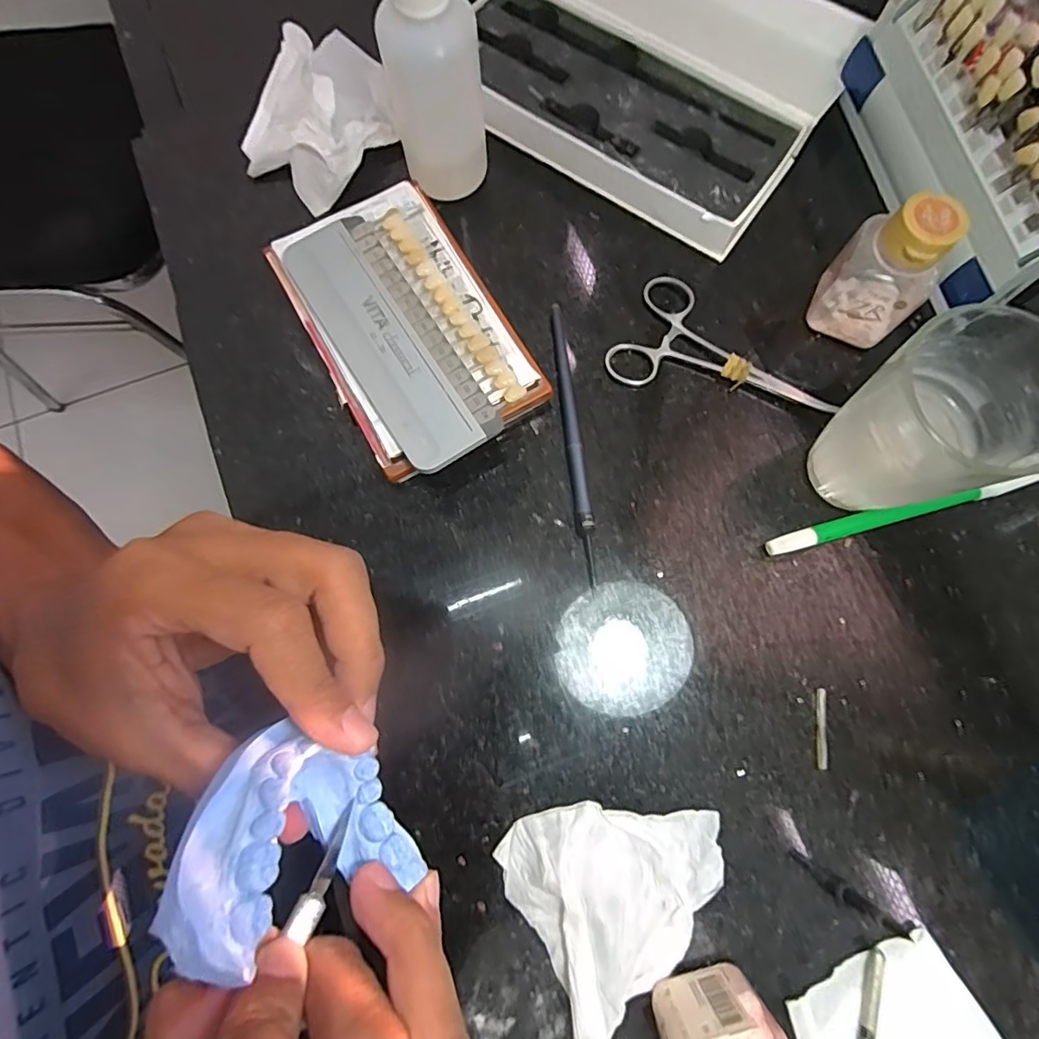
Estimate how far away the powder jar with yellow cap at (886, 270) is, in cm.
27.4
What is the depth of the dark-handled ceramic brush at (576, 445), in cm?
28.8
